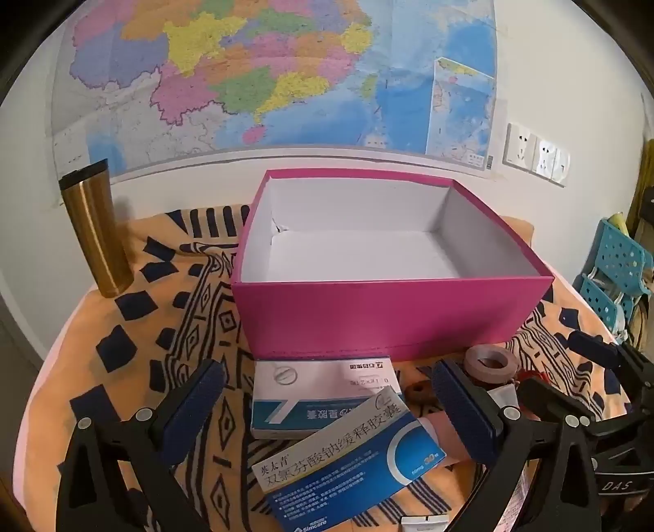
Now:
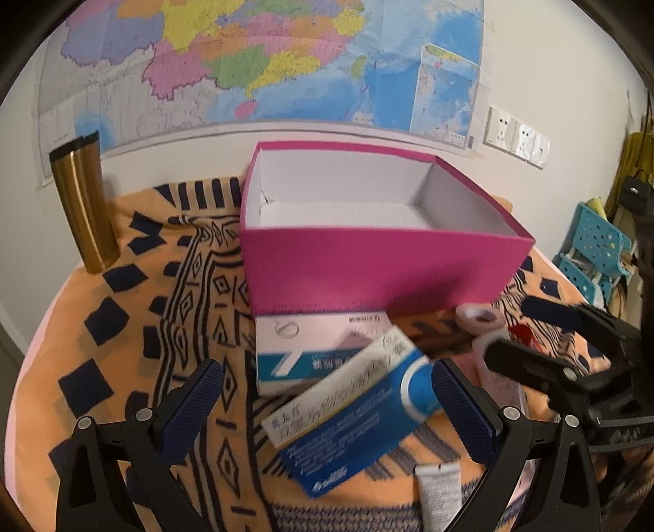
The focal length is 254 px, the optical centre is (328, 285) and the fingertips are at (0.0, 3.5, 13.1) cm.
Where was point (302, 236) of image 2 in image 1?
[302, 290]
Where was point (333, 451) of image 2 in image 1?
[316, 503]
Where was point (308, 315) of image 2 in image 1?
[308, 361]
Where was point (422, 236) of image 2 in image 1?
[433, 285]
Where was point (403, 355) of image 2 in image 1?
[394, 416]
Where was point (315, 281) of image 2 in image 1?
[316, 331]
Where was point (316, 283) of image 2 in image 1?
[317, 332]
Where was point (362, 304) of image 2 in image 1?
[365, 351]
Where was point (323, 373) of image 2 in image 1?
[317, 423]
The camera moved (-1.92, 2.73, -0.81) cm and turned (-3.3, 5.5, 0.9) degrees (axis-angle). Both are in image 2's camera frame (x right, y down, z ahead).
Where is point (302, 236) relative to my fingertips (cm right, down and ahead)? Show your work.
In image 1: (302, 290)
Lens distortion: small
With the camera's turn undone = (302, 290) rotated by (3.3, -5.5, -0.9) degrees = (277, 276)
Shift in y = 276 − 236 = 40 px
Pixels from centre = 276 − 285 = -9 px
Depth = (focal length × move down − pixels from centre × move ahead) / shift = (254 × 2.73 − (-9) × (-0.81)) / 40 = (693.42 − 7.29) / 40 = 686.13 / 40 = 17.2 cm
Right of the camera = (x − centre x) × depth / focal length = (302 − 328) × 17.2 / 254 = -1.8 cm
Down from the camera = (y − centre y) × depth / focal length = (236 − 285) × 17.2 / 254 = -3.3 cm
From the fingertips = (right, down, depth) − fingertips = (-1.8, -3.3, 17.2) − (0.0, 3.5, 13.1) = (-1.8, -6.8, 4.1) cm
If I closed now, would that point be between the fingertips? no
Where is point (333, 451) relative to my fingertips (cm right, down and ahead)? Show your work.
In image 1: (316, 503)
Lens distortion: too large to triangulate
Depth by eye ≈ 12.4 cm
Right of the camera ≈ 0.3 cm
Down from the camera ≈ 9.6 cm
From the fingertips = (right, down, depth) − fingertips = (0.3, 9.6, 12.4) − (0.0, 3.5, 13.1) = (0.3, 6.1, -0.7) cm
If I closed now, would that point be between the fingertips? no
